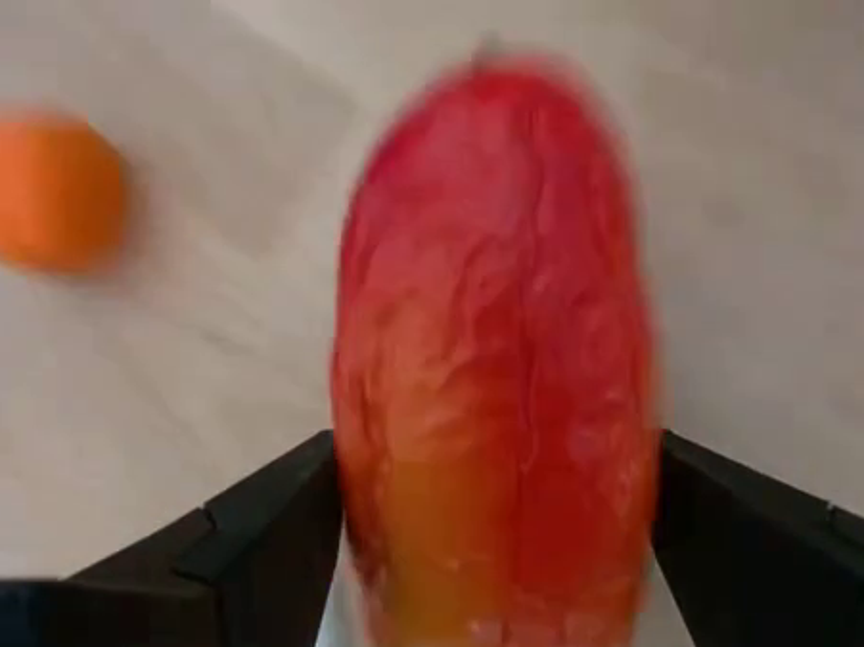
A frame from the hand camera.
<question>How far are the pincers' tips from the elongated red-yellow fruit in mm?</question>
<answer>34</answer>
